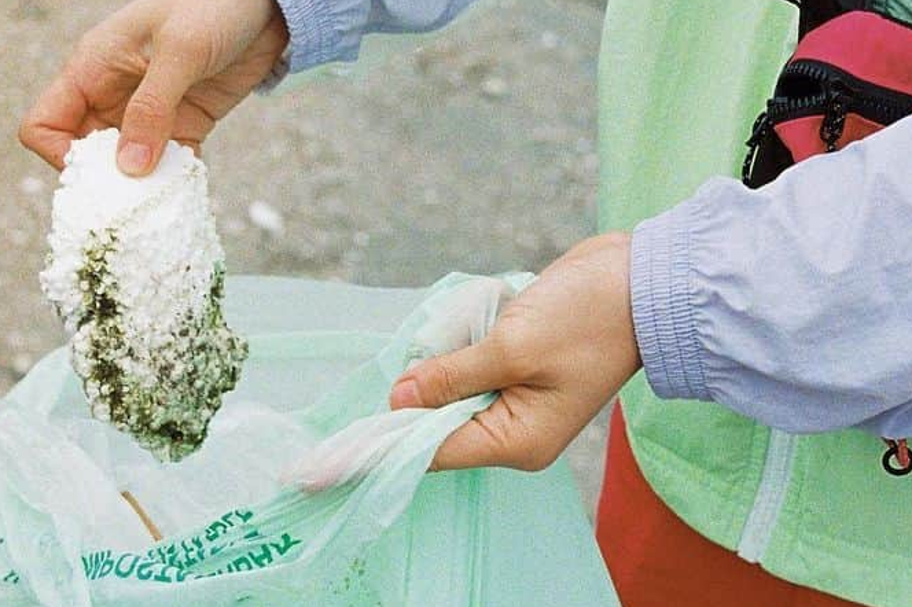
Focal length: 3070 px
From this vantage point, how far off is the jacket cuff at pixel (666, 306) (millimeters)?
Roughly 1237 mm.
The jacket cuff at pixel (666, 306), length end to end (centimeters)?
7.3 cm or so.
